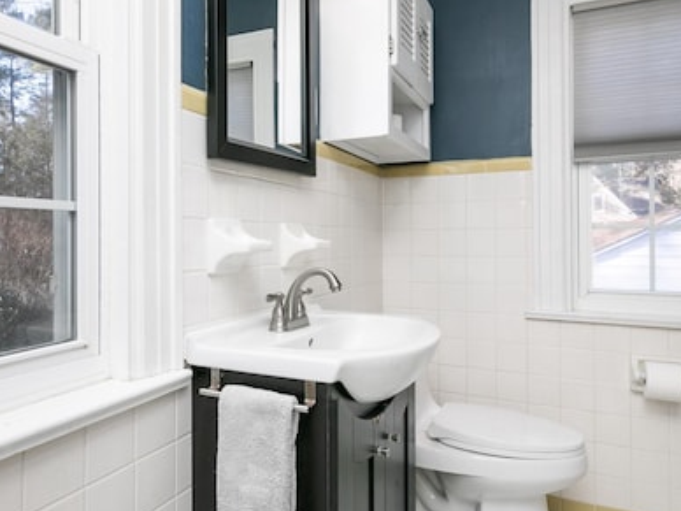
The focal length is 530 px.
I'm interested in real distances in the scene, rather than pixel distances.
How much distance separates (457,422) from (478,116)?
1.25m

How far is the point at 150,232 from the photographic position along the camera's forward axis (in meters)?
1.03

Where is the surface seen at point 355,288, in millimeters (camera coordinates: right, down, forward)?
(52, 136, 2125)

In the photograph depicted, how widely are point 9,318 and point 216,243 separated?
0.48 metres

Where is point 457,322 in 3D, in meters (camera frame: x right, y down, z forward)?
(0.49, 0.29, 2.32)

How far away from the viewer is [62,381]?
0.90 m

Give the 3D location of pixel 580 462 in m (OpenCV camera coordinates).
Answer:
(0.75, 0.65, 1.71)

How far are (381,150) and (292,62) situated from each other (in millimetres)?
536

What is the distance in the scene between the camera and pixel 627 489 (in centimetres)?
207

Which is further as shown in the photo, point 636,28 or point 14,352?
point 636,28

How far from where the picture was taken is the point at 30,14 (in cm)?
91

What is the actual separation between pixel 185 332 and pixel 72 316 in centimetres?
24

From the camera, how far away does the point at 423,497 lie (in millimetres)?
1877

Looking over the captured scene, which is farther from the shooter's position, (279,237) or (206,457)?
(279,237)

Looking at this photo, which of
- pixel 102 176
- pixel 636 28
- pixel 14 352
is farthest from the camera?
pixel 636 28

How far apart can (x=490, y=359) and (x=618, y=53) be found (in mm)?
1274

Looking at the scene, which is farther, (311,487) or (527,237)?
(527,237)

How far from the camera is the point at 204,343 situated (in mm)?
1118

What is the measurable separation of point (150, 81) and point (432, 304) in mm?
1635

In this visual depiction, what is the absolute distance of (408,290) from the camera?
239cm

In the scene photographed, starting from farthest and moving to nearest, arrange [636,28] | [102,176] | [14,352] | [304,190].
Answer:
[636,28] → [304,190] → [102,176] → [14,352]

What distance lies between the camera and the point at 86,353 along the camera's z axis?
97 centimetres

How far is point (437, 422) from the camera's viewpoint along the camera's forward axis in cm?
183
